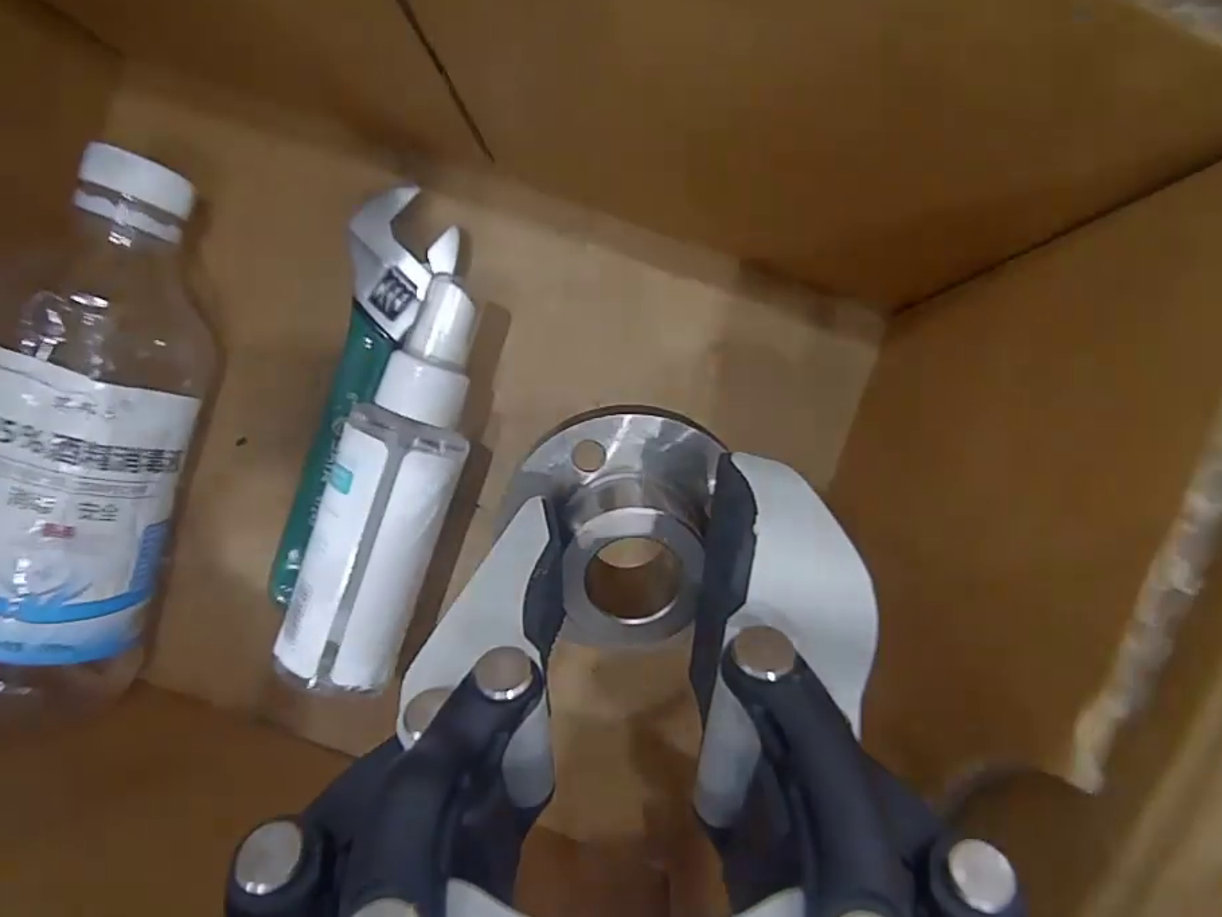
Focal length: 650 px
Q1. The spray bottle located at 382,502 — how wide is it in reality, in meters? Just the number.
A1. 0.038

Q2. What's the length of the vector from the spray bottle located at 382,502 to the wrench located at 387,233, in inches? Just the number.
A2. 3.5

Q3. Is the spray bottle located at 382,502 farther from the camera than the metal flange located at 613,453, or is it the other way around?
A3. spray bottle

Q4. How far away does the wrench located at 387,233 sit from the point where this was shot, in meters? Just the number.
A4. 0.210

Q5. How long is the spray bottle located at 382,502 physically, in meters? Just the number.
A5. 0.139

